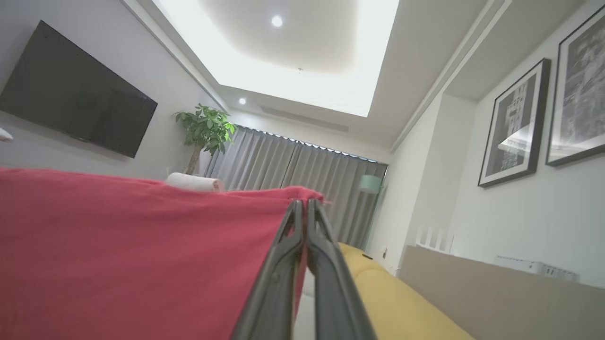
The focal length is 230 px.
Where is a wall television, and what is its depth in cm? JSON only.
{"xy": [71, 95], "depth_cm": 182.9}
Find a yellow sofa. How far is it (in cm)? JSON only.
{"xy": [392, 302], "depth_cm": 80.8}
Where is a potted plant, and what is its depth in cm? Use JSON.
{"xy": [203, 132], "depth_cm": 320.2}
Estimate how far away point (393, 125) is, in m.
2.970
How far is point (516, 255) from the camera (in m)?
0.962
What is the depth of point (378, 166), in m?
3.689
